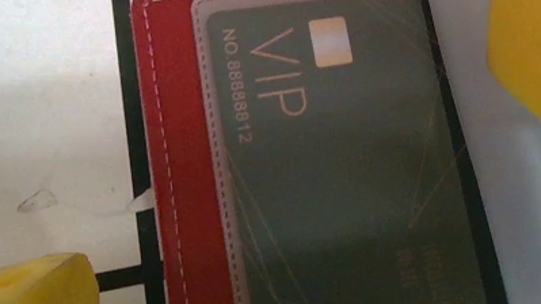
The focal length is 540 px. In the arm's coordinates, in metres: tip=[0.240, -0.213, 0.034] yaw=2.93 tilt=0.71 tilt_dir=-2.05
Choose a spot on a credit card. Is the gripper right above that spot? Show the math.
Credit card: pixel (376, 293)
Going straight down, the gripper lands at: (338, 271)
Gap right in the picture ≈ 0.008 m
Gap up in the picture ≈ -0.004 m
Picture right, in the arm's axes = (cos(yaw), sin(yaw)) = (cos(2.93), sin(2.93)) = (-0.978, 0.210)
Picture up, in the arm's axes = (-sin(yaw), cos(yaw)) = (-0.210, -0.978)
Move = gap right × picture right + gap up × picture up = 0.008 × (-0.978, 0.210) + (-0.004) × (-0.210, -0.978) = (-0.007, 0.006) m
New position = tip + move = (0.240, -0.213) + (-0.007, 0.006) = (0.233, -0.207) m
Length of the move = √((-0.007)² + 0.006²) = 0.009 m
Lined up (within 0.02 m)? 0.009 < 0.02, so yes
